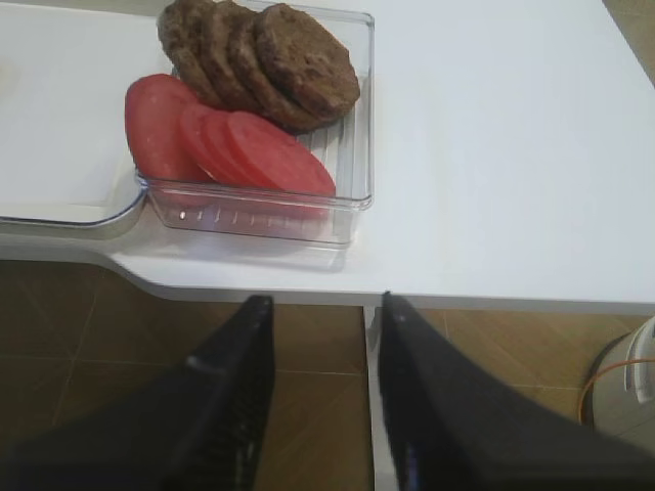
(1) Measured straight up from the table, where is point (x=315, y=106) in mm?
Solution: 37 millimeters
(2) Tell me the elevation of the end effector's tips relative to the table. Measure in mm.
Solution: 148 millimeters
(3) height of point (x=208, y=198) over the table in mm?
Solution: 41 millimeters
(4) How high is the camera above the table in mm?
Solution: 264 millimeters
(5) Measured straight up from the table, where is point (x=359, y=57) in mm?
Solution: 22 millimeters
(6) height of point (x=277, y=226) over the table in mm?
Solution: 16 millimeters
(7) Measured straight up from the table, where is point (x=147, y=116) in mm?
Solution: 67 millimeters
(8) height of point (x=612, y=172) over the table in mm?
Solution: 0 millimeters
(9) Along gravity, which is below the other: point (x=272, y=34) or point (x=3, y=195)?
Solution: point (x=3, y=195)
